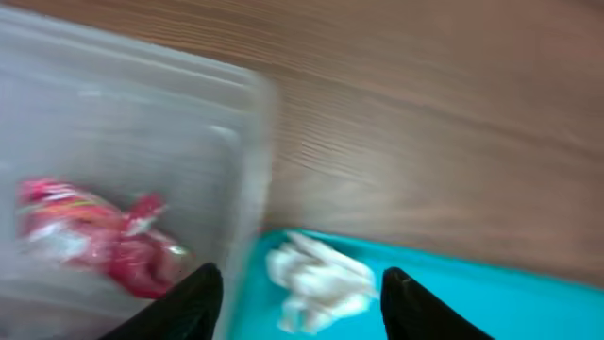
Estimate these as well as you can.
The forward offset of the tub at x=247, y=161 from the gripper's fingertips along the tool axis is 184 millimeters.
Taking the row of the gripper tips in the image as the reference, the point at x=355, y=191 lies above it.
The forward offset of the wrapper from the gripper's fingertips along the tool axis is 124 millimeters.
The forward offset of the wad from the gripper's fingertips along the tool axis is 97 millimeters.
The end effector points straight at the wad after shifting 11 millimeters right and 103 millimeters down.
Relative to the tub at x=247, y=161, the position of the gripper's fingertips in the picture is lower.
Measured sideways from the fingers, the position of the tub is 50 millimeters left.
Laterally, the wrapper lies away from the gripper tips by 165 millimeters left.
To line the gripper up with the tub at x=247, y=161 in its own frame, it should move 50 millimeters left and 44 millimeters down.
